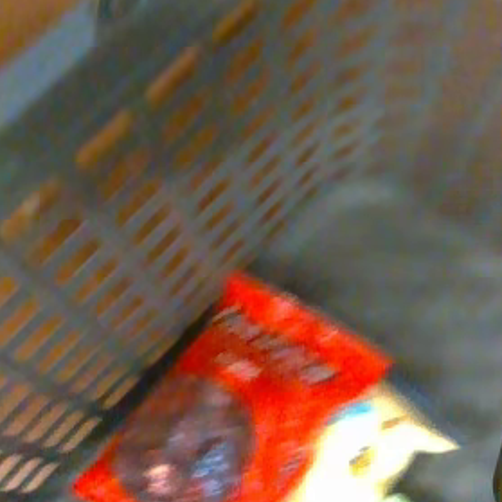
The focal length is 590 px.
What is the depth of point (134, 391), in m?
0.366
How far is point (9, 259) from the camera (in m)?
0.214
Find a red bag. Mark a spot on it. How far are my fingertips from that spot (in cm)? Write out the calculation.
Where the fingertips would meet: pixel (208, 464), depth: about 9.5 cm
Red bag: pixel (206, 459), depth: about 31.4 cm
Ahead = object depth - fingertip depth = 31.4 - 9.5 = 21.9 cm
Right of the fingertips: about -0.3 cm
Down from the fingertips: about 7.5 cm
Distance = sqrt(ahead^2 + right^2 + down^2) = sqrt(21.9^2 + (-0.3)^2 + 7.5^2) = 23.2 cm
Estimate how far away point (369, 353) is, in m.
0.335
